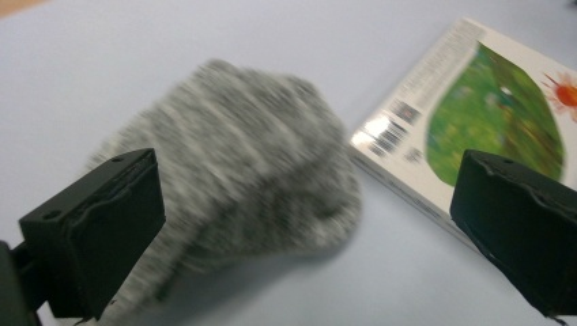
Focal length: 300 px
Estimate how far point <506, 204> lies from point <119, 268> in the physical scene.
9.2 cm
Taking 6 cm as the threshold, is point <470, 163> beyond it from the camera?
yes
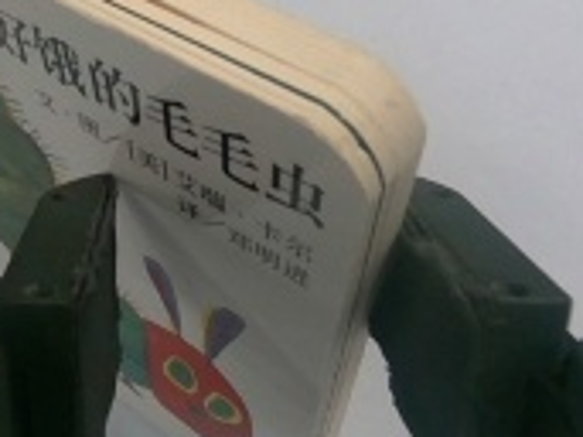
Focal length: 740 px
Estimate how far the board book seen at <22, 107> lies from point <155, 76> in the physical scene.
2.9 cm
Taking 7 cm as the threshold, is the board book seen at <22, 107> beyond it from the camera?
yes
